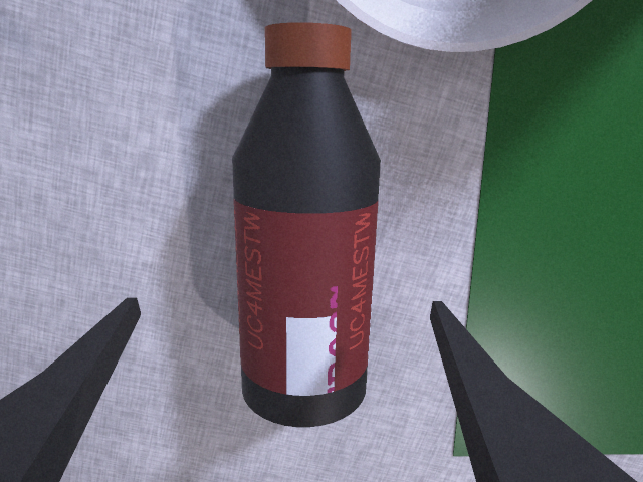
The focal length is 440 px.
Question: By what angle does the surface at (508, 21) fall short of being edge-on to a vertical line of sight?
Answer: 48 degrees.

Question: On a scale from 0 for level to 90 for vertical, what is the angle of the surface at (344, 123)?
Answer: 46 degrees.

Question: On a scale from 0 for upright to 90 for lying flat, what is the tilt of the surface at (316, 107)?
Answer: 60 degrees.

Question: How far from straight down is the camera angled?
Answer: 18 degrees.

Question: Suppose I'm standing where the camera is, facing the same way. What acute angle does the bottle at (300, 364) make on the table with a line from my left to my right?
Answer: 89 degrees.

